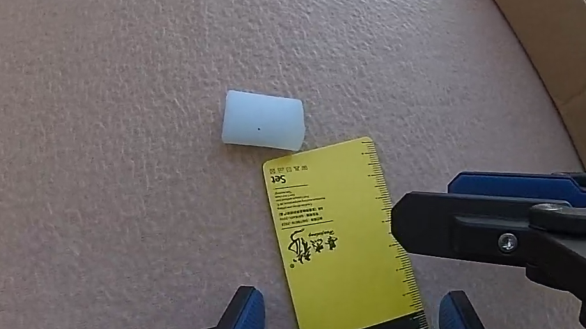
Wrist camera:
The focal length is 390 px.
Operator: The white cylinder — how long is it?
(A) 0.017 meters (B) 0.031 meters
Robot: B
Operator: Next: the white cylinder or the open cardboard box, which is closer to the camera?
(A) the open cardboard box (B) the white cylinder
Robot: B
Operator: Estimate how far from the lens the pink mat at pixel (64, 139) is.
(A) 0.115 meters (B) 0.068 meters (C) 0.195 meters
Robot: A
